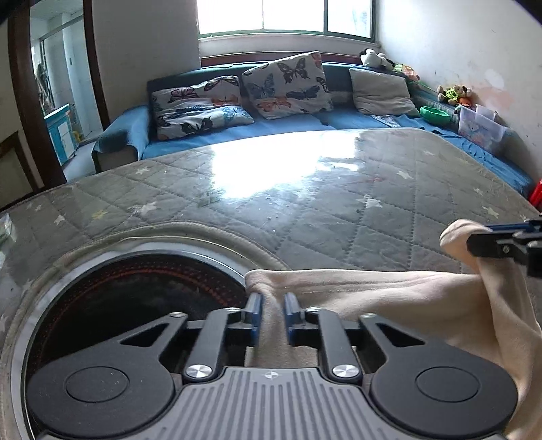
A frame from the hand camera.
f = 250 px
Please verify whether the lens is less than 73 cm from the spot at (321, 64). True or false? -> false
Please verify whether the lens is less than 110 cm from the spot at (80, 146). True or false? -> false
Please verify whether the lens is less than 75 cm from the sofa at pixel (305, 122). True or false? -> false
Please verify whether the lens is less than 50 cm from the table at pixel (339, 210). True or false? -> true
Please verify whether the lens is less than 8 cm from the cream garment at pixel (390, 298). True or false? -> false
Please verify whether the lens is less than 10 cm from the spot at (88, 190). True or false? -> false
